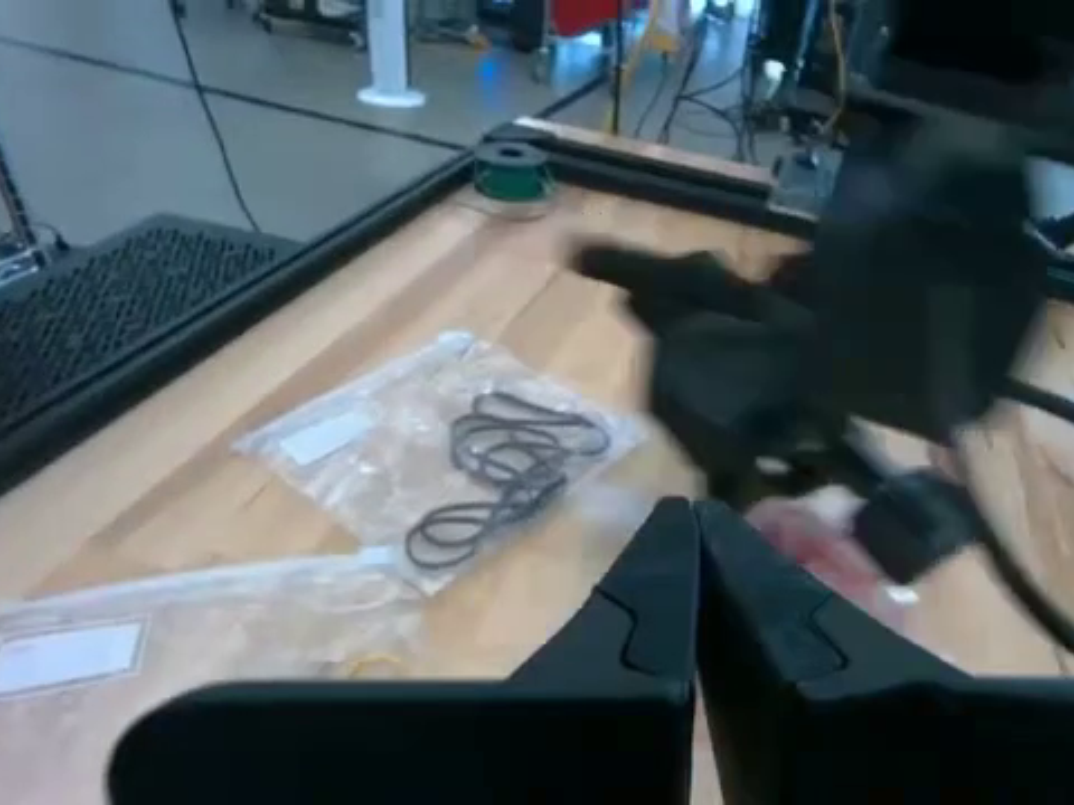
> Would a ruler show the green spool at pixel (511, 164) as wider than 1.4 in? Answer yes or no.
Yes.
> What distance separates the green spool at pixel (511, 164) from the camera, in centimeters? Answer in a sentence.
From where the picture was taken, the green spool at pixel (511, 164) is about 66 cm away.
